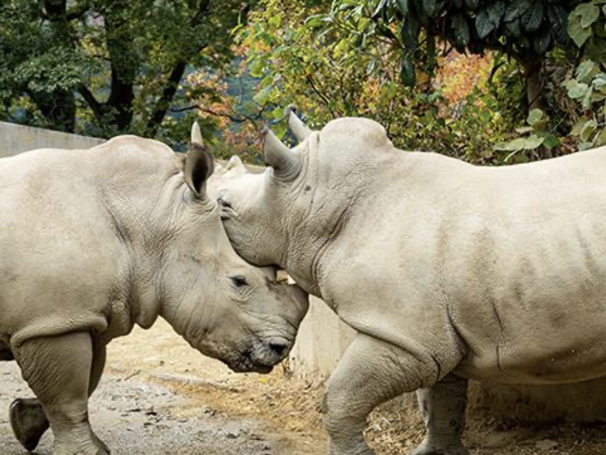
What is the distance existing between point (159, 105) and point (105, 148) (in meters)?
14.6

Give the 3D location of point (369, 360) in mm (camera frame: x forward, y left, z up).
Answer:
(4675, -275, -548)

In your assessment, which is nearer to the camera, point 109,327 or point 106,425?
point 109,327

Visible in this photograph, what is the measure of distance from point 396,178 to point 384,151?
0.18 metres

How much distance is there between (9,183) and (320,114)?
3.20 m

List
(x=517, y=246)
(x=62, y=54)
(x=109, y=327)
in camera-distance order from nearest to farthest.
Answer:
(x=517, y=246) < (x=109, y=327) < (x=62, y=54)

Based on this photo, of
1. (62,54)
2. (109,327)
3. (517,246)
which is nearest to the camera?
(517,246)

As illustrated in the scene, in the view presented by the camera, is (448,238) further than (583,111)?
No

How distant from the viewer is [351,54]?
7612 mm

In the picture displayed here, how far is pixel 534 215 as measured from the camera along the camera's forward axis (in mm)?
4589

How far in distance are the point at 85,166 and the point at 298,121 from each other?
107cm

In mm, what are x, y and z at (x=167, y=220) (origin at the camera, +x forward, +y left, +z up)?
(5560, 662, 33)

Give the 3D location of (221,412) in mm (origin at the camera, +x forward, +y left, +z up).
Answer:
(7316, 523, -1189)

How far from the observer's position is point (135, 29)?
18.8 m

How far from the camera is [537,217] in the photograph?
4581 mm

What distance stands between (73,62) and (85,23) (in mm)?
2082

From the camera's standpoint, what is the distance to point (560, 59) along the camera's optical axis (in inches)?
272

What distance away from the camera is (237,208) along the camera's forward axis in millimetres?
5417

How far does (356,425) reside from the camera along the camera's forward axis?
15.8ft

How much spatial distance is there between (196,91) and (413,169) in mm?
15973

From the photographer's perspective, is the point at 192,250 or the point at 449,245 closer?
the point at 449,245

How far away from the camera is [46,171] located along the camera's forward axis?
5461mm

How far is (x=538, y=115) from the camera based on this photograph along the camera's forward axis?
19.5 ft
